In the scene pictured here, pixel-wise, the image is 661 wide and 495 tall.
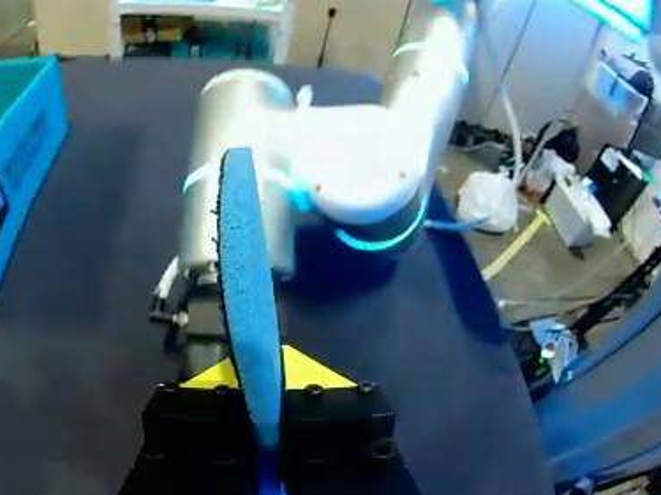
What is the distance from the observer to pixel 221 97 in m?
0.30

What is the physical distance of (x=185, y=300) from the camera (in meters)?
0.28

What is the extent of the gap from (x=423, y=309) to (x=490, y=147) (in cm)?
241.4

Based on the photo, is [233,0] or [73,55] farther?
[73,55]

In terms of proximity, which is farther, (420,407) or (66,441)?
(420,407)

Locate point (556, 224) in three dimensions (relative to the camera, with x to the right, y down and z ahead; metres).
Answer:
(1.433, -0.100, 2.040)

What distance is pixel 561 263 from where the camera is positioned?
1869 millimetres

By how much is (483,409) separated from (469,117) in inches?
93.28

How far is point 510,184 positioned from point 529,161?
0.41 metres

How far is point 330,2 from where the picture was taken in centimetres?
163.4

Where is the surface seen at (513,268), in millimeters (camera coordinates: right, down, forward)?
(932, 126, 1728)

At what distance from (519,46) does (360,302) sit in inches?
89.95

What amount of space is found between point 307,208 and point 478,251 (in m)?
1.60

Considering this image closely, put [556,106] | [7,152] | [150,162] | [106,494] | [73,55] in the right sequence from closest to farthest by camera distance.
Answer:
[106,494], [7,152], [150,162], [73,55], [556,106]

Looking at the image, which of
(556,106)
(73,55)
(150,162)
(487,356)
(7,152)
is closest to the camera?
(7,152)

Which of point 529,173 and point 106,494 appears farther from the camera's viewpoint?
point 529,173

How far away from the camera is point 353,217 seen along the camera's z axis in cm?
29.1

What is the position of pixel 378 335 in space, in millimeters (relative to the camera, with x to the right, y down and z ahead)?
(56, 101, 420)

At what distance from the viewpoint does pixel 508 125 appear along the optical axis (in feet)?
7.87

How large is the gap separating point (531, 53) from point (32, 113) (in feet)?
8.43

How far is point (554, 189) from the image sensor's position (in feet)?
6.63

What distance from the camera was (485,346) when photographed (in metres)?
0.44

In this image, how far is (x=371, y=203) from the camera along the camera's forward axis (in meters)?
0.28
